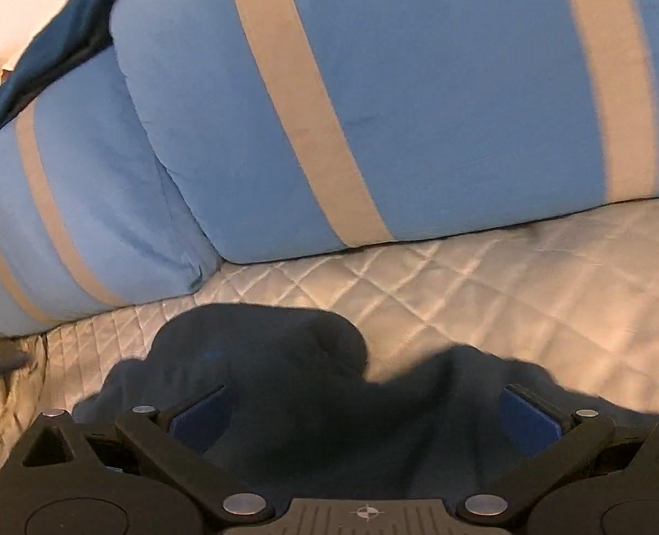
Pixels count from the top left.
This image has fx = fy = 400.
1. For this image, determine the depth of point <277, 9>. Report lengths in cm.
23.7 cm
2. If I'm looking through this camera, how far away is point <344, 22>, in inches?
9.1 in
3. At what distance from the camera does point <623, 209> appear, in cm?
22.5 cm
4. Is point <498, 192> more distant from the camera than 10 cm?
Yes
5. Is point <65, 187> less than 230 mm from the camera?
No
